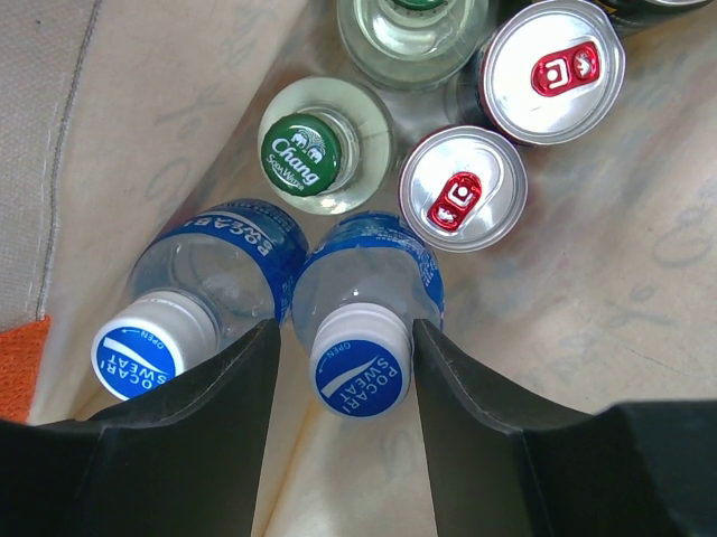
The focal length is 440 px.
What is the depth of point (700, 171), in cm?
13.2
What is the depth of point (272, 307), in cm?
16.7
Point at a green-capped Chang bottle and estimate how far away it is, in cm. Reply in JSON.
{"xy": [325, 129], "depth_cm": 14.2}
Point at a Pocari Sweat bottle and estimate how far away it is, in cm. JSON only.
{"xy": [217, 274], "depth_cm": 15.2}
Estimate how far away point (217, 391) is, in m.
0.09
